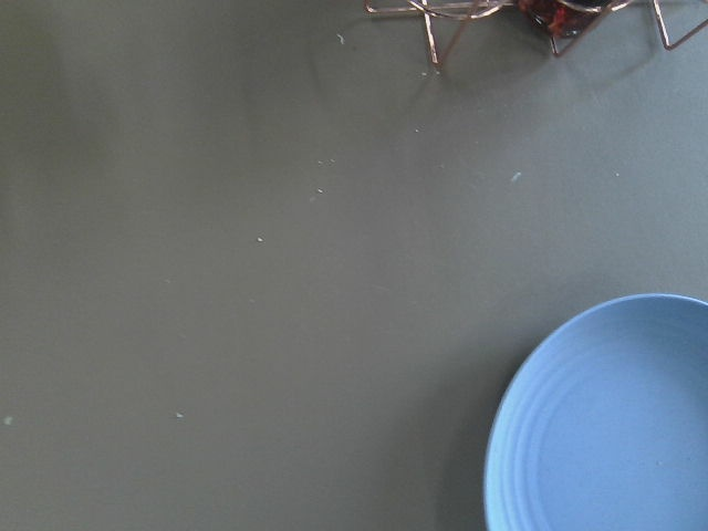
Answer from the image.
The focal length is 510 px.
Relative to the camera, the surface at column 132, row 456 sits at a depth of 0.294 m.
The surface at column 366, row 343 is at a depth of 0.320 m.
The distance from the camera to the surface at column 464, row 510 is 0.316 m.
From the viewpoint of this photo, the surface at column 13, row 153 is 0.308 m away.
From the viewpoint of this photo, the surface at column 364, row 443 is 0.313 m away.
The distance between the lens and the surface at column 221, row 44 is 0.333 m.
